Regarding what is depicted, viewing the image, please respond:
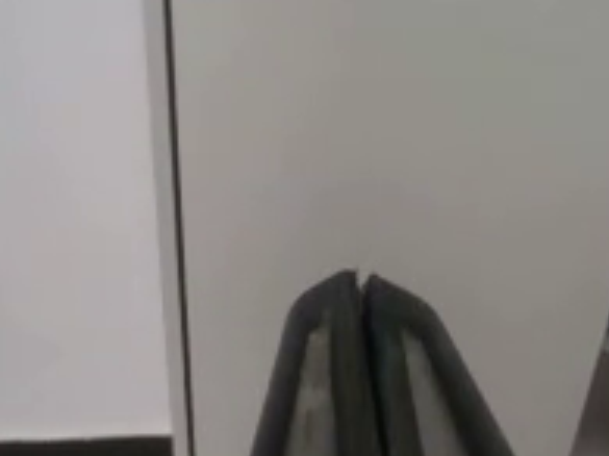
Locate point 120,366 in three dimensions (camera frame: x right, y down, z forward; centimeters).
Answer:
(-16.7, 12.6, 91.0)

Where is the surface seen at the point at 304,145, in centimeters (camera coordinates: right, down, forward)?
(-0.1, -3.8, 48.9)

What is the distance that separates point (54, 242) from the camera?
83.1 cm

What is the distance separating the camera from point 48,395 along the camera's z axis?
91.7 centimetres

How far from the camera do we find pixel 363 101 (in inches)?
18.98

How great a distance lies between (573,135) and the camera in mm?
512

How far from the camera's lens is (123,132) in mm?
785

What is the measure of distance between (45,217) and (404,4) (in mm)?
446

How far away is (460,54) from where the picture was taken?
1.567 feet

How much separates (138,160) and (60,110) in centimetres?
6.9

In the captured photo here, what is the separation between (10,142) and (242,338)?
325 millimetres

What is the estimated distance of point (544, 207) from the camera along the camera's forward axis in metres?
0.534

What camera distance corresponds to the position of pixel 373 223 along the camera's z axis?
0.521m

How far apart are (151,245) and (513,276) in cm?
37.2

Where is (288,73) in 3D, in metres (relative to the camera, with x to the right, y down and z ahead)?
(-0.008, -0.068, 0.468)

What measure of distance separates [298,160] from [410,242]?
0.079 metres

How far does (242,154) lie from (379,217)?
0.262ft

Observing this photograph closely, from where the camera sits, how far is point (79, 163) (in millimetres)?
797
